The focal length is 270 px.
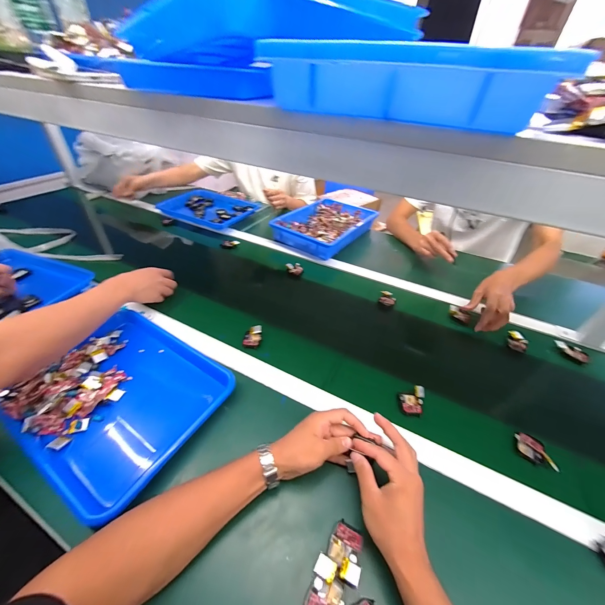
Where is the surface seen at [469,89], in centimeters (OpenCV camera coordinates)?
(11.2, -14.3, 17.9)

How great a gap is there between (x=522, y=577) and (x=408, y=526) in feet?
0.655

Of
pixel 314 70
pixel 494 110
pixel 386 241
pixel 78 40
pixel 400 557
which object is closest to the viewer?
pixel 494 110

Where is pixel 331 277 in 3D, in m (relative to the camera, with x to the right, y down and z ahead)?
(0.089, -0.077, 0.834)

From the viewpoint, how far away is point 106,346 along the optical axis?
51.2 centimetres

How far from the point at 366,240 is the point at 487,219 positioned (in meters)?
0.394

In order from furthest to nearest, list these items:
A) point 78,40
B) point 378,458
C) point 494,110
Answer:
point 78,40 > point 378,458 > point 494,110

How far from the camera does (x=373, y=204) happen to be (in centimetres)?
234.0

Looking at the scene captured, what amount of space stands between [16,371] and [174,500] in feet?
0.928

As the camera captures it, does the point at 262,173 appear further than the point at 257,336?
Yes

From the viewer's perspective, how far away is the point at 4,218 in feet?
3.210

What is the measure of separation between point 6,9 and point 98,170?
669 mm

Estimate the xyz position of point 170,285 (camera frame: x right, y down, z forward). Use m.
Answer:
(-0.314, -0.039, 0.636)

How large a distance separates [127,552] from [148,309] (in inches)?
18.24

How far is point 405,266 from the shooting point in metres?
0.847

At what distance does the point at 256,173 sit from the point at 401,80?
1.064m

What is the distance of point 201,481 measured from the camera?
324 mm

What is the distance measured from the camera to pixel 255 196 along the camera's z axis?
3.892 feet

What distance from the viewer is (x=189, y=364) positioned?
0.512 metres

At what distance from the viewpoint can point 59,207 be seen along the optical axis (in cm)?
118.1

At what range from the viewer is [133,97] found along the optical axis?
1.026 ft

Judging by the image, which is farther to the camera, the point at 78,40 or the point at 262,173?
the point at 262,173

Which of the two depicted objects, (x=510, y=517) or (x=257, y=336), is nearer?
(x=510, y=517)
